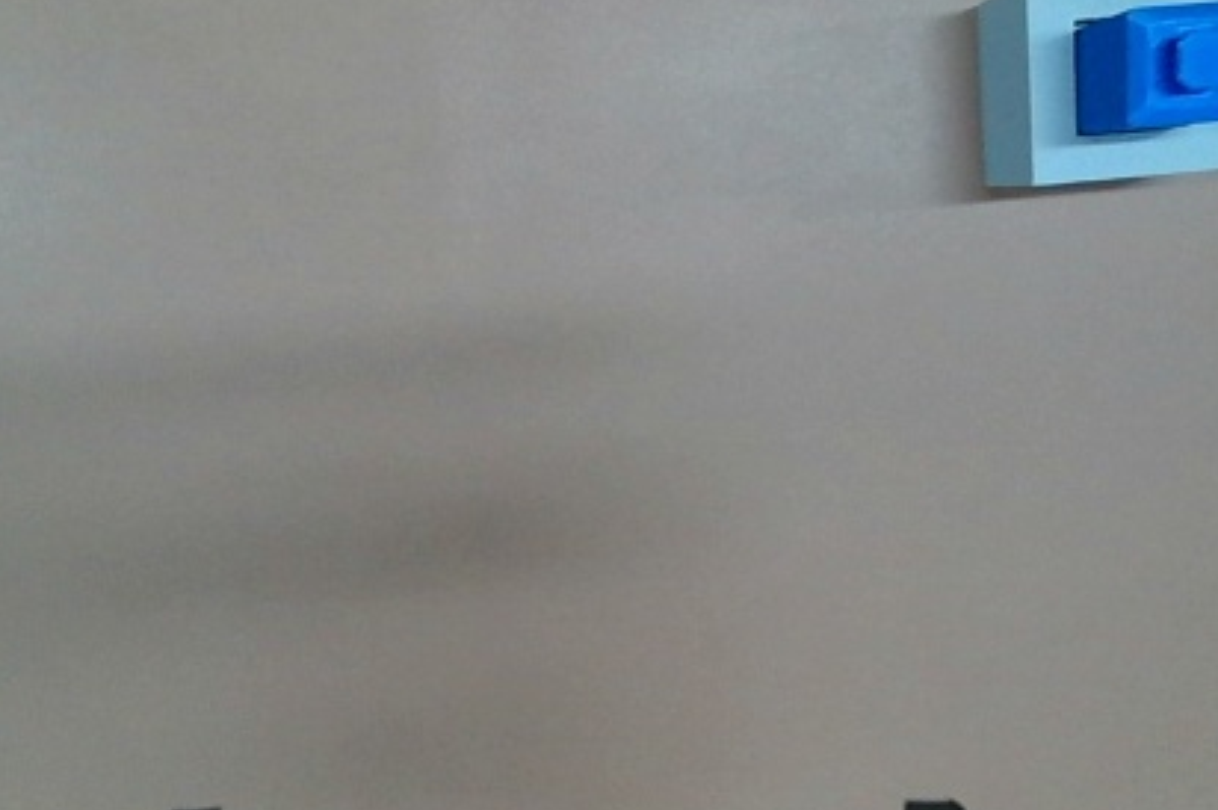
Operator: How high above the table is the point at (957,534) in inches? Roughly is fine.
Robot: 0
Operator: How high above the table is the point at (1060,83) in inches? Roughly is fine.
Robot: 3
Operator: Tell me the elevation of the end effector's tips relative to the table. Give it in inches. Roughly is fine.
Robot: 18
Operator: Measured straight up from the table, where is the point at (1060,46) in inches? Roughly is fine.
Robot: 3
